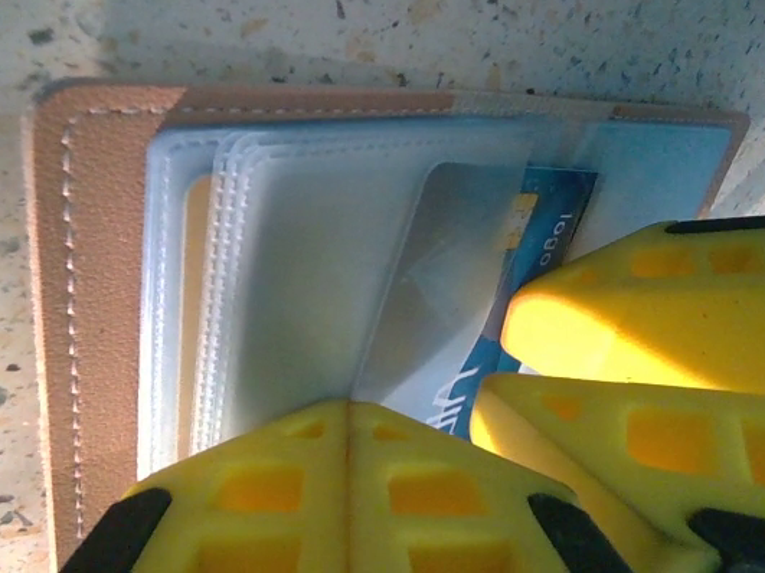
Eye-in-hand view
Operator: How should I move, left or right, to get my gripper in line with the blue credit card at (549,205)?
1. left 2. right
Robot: 2
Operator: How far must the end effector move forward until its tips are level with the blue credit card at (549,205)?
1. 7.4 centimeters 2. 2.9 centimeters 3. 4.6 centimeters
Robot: 2
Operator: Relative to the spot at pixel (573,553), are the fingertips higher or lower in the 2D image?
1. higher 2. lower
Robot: 1
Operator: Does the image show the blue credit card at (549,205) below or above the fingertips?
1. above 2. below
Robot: 1
